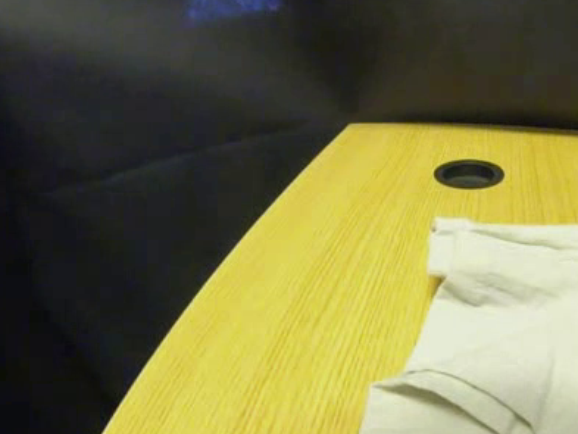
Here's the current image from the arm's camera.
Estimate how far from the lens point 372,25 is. about 39.6 cm
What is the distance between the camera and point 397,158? about 39.2 cm
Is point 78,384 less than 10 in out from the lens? nope
